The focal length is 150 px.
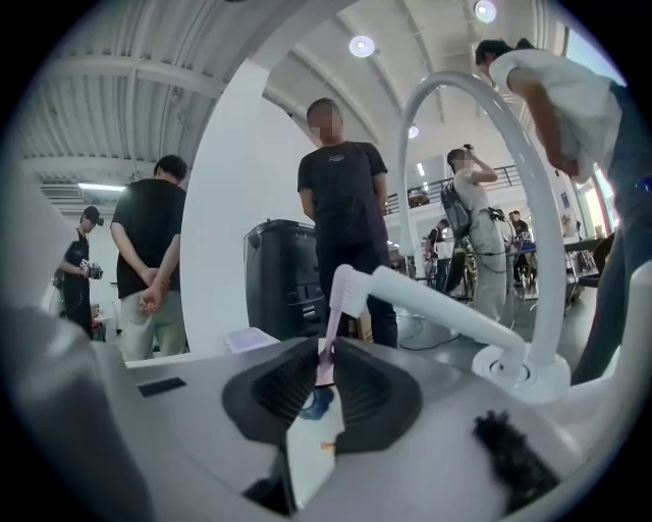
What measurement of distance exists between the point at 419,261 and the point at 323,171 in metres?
4.644

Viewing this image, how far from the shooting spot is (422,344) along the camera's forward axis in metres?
1.053

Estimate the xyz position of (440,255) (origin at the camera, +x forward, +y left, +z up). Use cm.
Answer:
(204.8, -171.0, 9.7)

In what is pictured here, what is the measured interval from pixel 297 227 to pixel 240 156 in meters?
0.549

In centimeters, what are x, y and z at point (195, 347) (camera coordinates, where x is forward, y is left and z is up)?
(38.9, 46.0, -29.4)

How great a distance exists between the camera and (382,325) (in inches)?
27.99

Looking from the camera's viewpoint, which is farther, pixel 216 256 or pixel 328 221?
pixel 328 221

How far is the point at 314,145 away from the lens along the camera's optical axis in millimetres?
2510

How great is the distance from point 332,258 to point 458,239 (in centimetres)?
94.3

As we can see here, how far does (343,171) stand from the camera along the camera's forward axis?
2.299 ft

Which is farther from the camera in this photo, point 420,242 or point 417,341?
point 420,242

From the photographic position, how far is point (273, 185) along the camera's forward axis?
1.623m

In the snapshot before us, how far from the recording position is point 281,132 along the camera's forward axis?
1.832 m

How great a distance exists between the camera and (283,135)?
1.859m

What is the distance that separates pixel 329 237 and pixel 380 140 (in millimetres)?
6777

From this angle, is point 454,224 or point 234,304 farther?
point 454,224

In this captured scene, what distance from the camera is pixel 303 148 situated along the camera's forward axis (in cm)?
219.1
